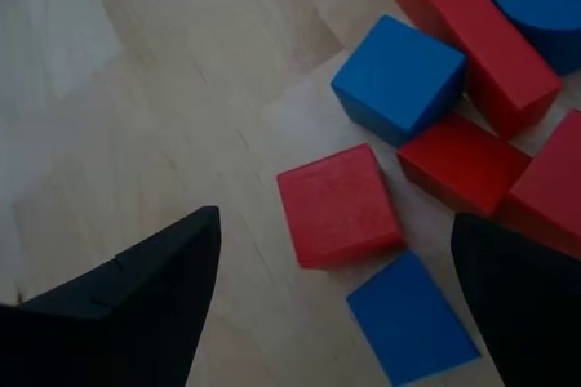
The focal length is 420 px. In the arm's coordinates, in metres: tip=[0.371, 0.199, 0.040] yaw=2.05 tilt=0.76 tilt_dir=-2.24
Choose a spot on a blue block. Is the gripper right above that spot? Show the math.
Blue block: at (409, 323)
Going straight down, the gripper lands at: (346, 232)
Offset right in the image ≈ 0.013 m
Offset up in the image ≈ -0.024 m
Image right, in the arm's axes = (cos(yaw), sin(yaw)) = (cos(2.05), sin(2.05)) = (-0.461, 0.887)
Image up, in the arm's axes = (-sin(yaw), cos(yaw)) = (-0.887, -0.461)
Move = offset right × image right + offset up × image up = 0.013 × (-0.461, 0.887) + (-0.024) × (-0.887, -0.461) = (0.015, 0.023) m
Goal = tip + move = (0.371, 0.199) + (0.015, 0.023) = (0.386, 0.222) m
Length of the move = √(0.015² + 0.023²) = 0.027 m
Lined up (within 0.02 m)? 0.027 ≥ 0.02, so no
